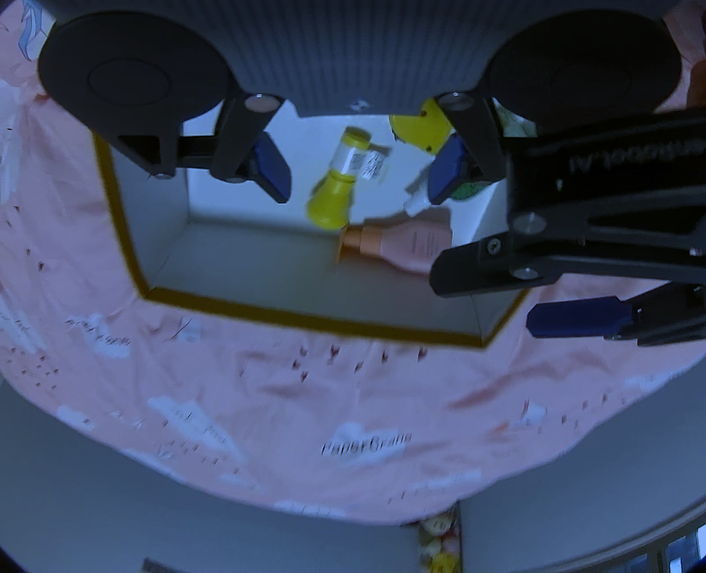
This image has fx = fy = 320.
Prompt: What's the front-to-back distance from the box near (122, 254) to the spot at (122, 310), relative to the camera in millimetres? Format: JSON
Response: {"answer_mm": 207}

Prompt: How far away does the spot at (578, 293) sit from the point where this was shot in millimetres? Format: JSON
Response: {"answer_mm": 310}

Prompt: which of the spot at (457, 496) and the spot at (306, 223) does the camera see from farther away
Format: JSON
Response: {"answer": "spot at (457, 496)"}

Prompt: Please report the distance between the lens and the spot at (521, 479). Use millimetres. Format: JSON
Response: {"answer_mm": 1376}

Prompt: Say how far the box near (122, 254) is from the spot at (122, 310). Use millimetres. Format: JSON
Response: {"answer_mm": 284}

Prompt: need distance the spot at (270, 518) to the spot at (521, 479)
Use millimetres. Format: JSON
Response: {"answer_mm": 1435}

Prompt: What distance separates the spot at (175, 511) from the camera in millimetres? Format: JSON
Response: {"answer_mm": 1300}

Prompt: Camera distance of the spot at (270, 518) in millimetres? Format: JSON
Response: {"answer_mm": 1499}

